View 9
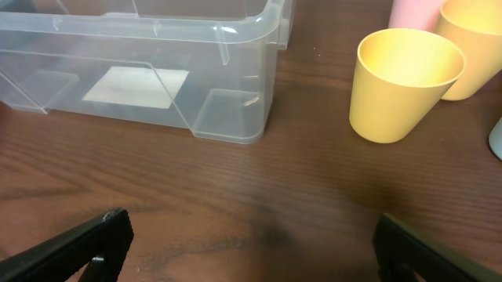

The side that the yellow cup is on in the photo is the right.
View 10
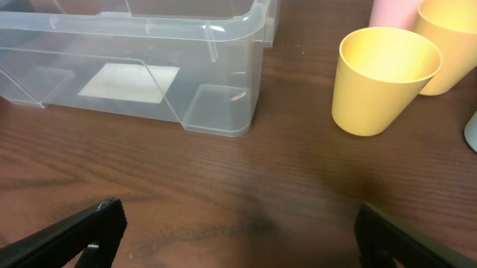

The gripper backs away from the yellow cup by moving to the left.
